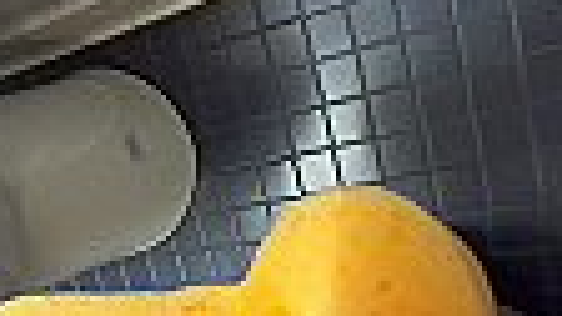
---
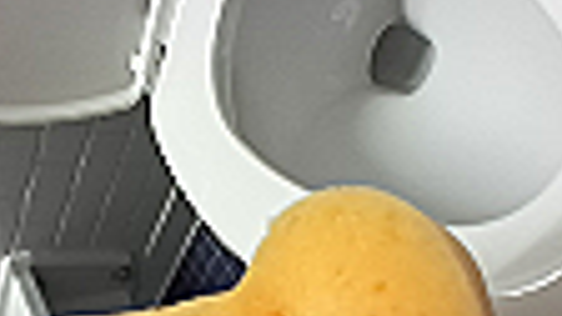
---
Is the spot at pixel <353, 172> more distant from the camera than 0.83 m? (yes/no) No.
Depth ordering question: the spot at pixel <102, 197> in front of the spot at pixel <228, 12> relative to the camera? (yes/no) No.
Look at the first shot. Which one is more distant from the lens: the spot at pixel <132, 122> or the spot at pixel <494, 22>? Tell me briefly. The spot at pixel <132, 122>.
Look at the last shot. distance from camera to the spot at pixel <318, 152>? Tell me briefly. About 0.501 m from the camera.
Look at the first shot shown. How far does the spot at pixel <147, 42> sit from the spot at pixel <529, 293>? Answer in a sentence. The distance is about 0.548 m.
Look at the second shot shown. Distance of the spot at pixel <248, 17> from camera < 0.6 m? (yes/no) Yes.
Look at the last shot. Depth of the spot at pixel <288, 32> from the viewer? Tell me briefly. 0.509 m.
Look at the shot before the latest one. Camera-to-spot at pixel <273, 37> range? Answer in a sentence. The camera is 0.520 m from the spot at pixel <273, 37>.
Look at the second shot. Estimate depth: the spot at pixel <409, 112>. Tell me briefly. Depth: 0.519 m.
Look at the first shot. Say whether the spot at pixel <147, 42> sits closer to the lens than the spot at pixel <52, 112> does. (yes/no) No.
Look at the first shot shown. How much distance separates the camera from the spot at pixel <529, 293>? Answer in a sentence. I'd say 0.470 m.
